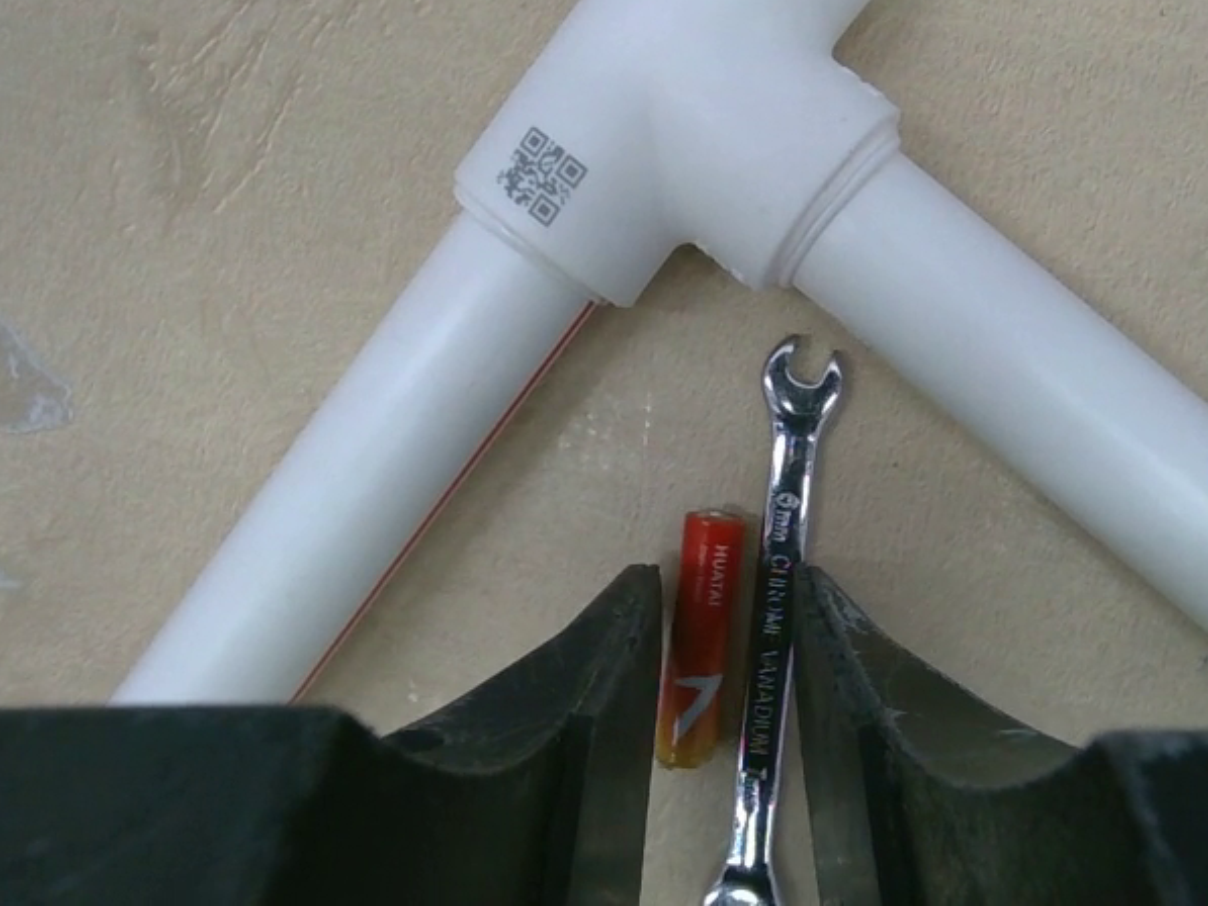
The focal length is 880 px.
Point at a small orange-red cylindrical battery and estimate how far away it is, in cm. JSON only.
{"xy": [703, 633], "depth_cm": 14.6}
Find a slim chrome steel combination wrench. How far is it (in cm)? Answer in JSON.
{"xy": [782, 522], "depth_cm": 15.1}
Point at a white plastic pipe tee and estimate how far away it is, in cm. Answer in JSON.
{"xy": [693, 118], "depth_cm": 12.1}
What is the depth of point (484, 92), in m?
0.16
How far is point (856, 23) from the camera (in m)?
0.15
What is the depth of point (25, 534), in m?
0.17
